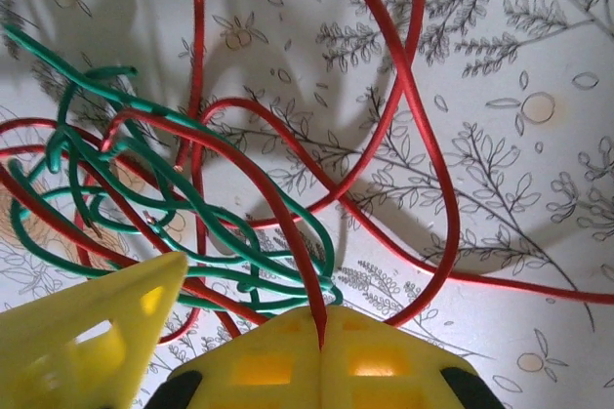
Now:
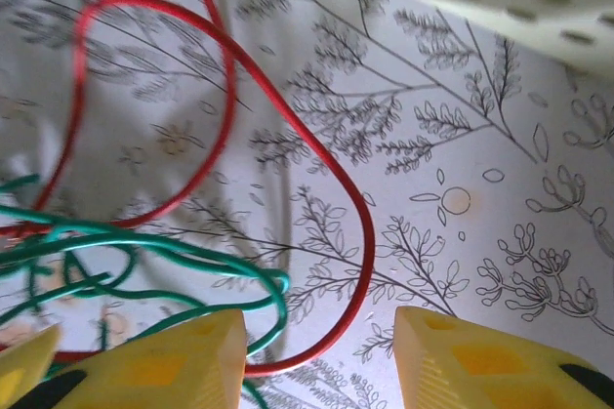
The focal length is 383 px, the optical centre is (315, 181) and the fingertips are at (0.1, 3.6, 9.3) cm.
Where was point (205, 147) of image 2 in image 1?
[268, 42]
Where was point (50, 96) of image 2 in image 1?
out of view
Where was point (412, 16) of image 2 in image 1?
out of view
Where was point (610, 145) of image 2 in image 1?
out of view
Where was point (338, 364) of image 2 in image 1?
[392, 272]
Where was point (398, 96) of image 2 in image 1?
out of view
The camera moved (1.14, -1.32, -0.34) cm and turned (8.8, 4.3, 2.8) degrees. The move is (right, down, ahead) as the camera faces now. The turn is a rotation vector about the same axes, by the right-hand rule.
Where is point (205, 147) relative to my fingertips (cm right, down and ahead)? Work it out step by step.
Same point in image 1: (268, 42)
Lens distortion: small
Corrected for the turn = (268, 42) rotated by (-8.8, -4.3, -2.8) degrees = (236, 107)
Disparity in y = 107 - 147 = -40 px
Pixels from centre = 107 - 181 = -74 px
Depth = (focal length · move down - pixels from centre · move ahead) / disparity = (383 · (-1.32) - (-74) · (-0.34)) / (-40) = (-505.56 - 25.16) / (-40) = -530.72 / (-40) = 13.3 cm
Right of the camera = (x - centre x) · depth / focal length = (205 - 315) · 13.3 / 383 = -3.8 cm
Down from the camera = (y - centre y) · depth / focal length = (147 - 181) · 13.3 / 383 = -1.2 cm
From the fingertips = (right, down, depth) - fingertips = (-3.8, -1.2, 13.3) - (0.1, 3.6, 9.3) = (-3.9, -4.8, 4.0) cm
Between the fingers? no
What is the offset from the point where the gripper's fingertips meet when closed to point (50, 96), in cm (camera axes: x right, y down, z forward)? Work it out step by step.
Same point in image 1: out of view, so can't triangulate
Estimated depth ≈ 13.3 cm
Right of the camera ≈ -9.4 cm
Down from the camera ≈ -3.0 cm
From the fingertips = (right, down, depth) - fingertips = (-9.4, -3.0, 13.3) - (0.1, 3.6, 9.3) = (-9.5, -6.6, 4.0) cm
Between the fingers? no
